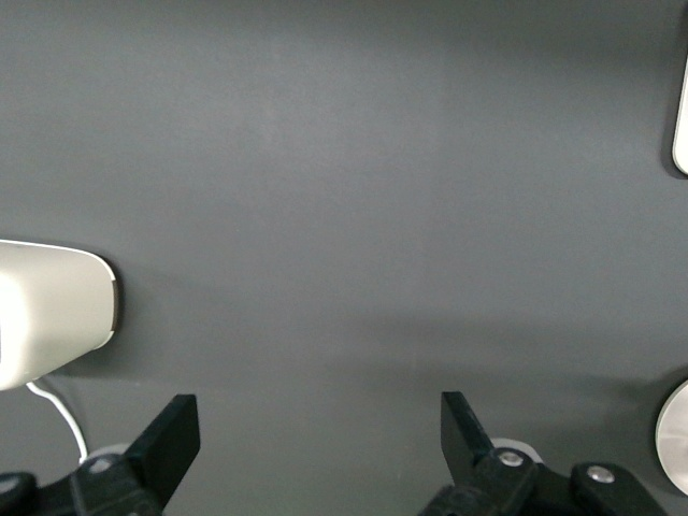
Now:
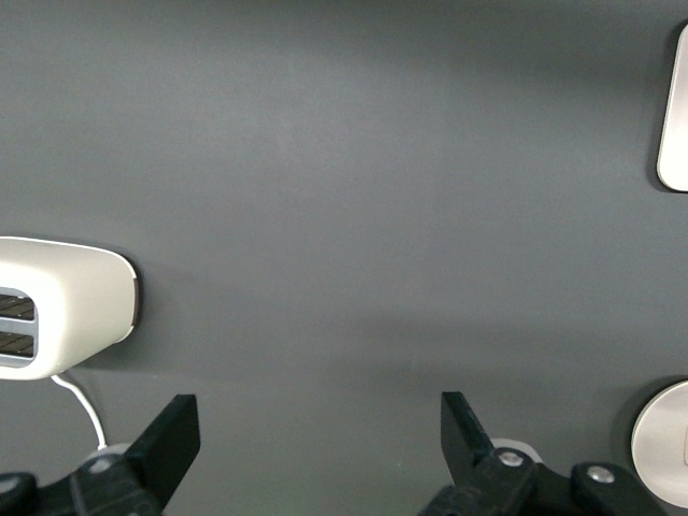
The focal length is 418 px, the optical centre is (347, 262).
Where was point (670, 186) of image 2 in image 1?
[686, 172]
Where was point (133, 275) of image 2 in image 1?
[112, 277]
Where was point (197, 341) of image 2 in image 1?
[182, 346]
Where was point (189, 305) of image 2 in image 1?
[173, 308]
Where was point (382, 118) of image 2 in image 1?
[373, 105]
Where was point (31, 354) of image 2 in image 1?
out of view
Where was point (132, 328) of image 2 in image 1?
[112, 333]
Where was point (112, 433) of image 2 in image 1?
[94, 444]
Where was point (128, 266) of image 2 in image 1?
[106, 267]
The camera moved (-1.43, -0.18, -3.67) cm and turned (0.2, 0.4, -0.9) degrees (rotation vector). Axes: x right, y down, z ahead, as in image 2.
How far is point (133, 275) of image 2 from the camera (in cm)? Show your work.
Match in image 1: (112, 277)
Lens distortion: small
Corrected for the turn = (112, 277) rotated by (-0.2, -0.4, 0.9) degrees = (108, 275)
Shift in x = 108 - 133 = -25 px
Pixels from centre = 108 - 347 = -239 px
Depth = (focal length * move right - pixels from centre * move ahead) / shift = (418 * (-1.43) - (-239) * (-3.67)) / (-25) = (-597.74 - 877.13) / (-25) = -1474.87 / (-25) = 59.0 cm
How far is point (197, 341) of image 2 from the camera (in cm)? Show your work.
Match in image 1: (182, 346)
Lens distortion: small
Corrected for the turn = (182, 346) rotated by (-0.2, -0.4, 0.9) degrees = (177, 345)
Shift in x = 177 - 197 = -20 px
Pixels from centre = 177 - 347 = -170 px
Depth = (focal length * move right - pixels from centre * move ahead) / shift = (418 * (-1.43) - (-170) * (-3.67)) / (-20) = (-597.74 - 623.9) / (-20) = -1221.64 / (-20) = 61.1 cm
